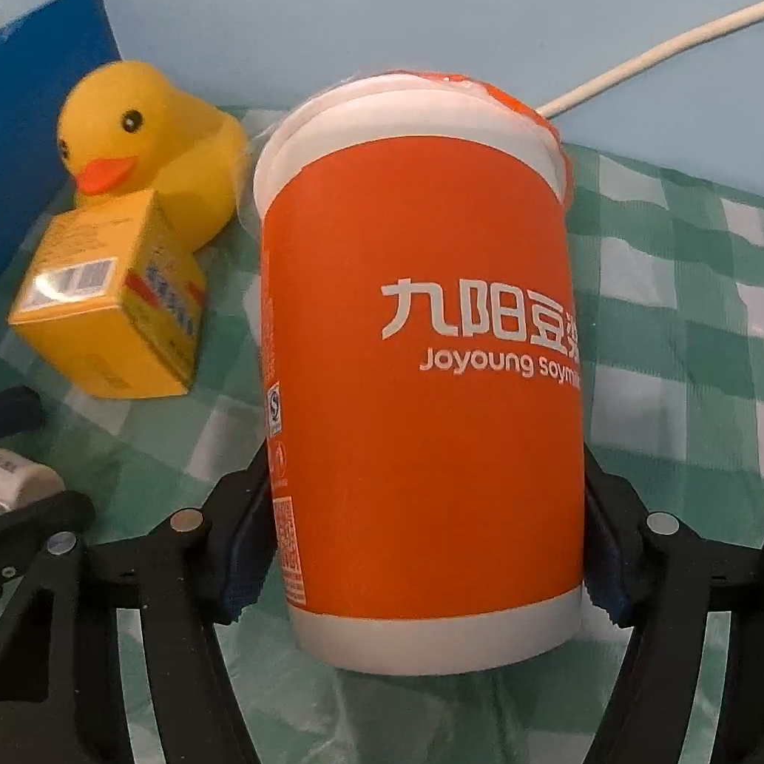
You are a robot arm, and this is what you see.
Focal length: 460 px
<question>If you guide a person facing the camera toward the yellow box @ x=110, y=296 by clock directions, with 12 straight ahead, is it closer to 3 o'clock or 9 o'clock?</question>
<answer>3 o'clock</answer>
<question>Looking from the camera, on which side of the orange cup would you fail to find the yellow rubber duck, right or left?</question>
<answer>Right</answer>
<question>To keep the yellow rubber duck from colliding with the orange cup, which sideways direction in the image should it not be moved, left or right?</question>
<answer>Right</answer>
<question>If the only one of the orange cup and the yellow rubber duck left unmoved is the one nearest the lens, is the orange cup left unmoved?</question>
<answer>Yes</answer>
<question>Does a band rising from the image's bottom edge touch the orange cup before it touches the yellow rubber duck?</question>
<answer>Yes</answer>
<question>Rotate this image 180 degrees: would the orange cup then appear lower than the yellow rubber duck?</question>
<answer>No</answer>
